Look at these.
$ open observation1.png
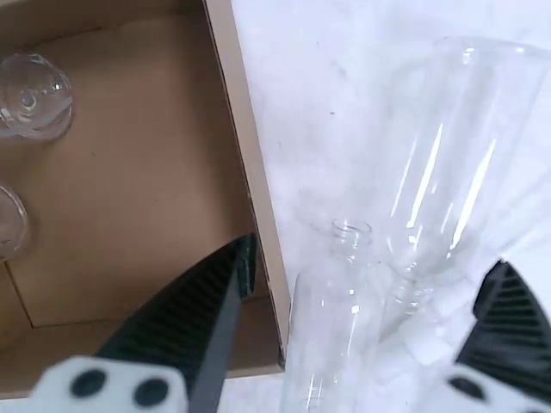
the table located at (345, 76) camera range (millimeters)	171
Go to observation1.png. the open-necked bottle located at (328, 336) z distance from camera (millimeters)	205
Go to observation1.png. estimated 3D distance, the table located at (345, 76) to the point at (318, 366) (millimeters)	149
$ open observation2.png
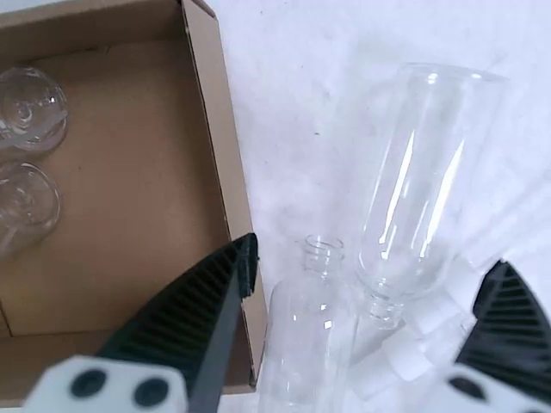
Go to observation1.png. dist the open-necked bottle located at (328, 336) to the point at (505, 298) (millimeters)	118
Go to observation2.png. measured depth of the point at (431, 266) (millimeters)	191
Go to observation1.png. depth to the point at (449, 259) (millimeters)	189
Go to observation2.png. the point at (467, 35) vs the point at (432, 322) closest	point at (467, 35)
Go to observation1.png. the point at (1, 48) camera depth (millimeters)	170
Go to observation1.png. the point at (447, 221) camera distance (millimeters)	184
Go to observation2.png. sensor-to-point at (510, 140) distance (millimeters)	176
